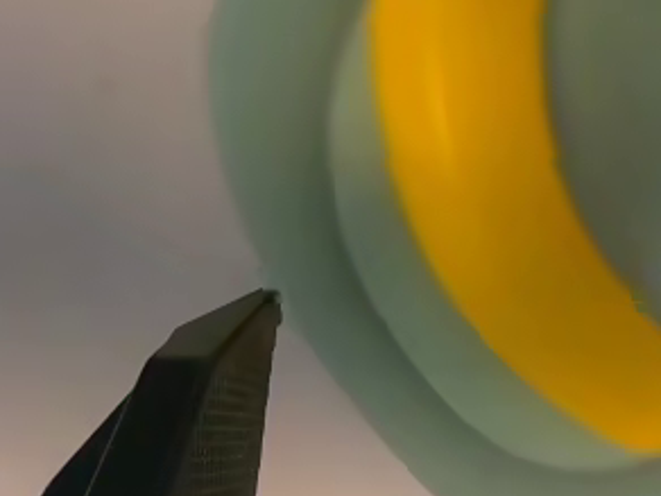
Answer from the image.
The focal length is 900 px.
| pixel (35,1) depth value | 188 mm. |
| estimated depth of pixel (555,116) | 217 mm. |
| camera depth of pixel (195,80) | 197 mm. |
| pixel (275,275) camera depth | 210 mm. |
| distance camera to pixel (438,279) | 215 mm. |
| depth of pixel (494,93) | 200 mm. |
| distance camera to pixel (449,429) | 227 mm. |
